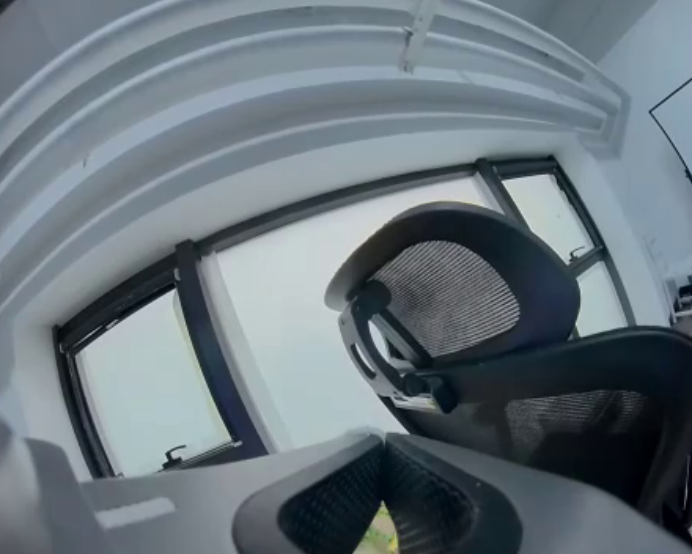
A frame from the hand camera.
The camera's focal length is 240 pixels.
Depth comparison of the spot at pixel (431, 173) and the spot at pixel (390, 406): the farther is the spot at pixel (431, 173).
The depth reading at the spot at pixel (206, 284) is 96.9 cm.
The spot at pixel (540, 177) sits 137.9 cm from the camera.
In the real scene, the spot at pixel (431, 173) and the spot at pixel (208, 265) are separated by 120.2 cm, point to point.
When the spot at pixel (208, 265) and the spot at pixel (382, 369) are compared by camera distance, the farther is the spot at pixel (208, 265).
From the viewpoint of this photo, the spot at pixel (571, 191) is 132.2 cm away.
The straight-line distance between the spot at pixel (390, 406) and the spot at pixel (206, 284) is 89.7 cm.
